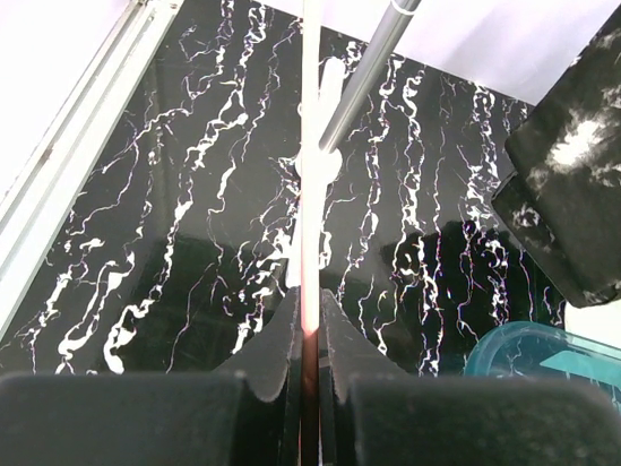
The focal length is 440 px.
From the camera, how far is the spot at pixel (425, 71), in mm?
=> It's roughly 744 millimeters from the lens.
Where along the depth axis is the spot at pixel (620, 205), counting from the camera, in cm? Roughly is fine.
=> The depth is 43 centimeters.
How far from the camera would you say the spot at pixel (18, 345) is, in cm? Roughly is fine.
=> Somewhere near 42 centimeters.
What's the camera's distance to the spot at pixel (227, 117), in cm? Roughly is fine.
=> 60 centimeters.
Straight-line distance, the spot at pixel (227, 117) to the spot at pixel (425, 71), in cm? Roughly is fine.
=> They're about 36 centimeters apart.
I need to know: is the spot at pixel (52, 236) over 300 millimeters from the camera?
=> yep
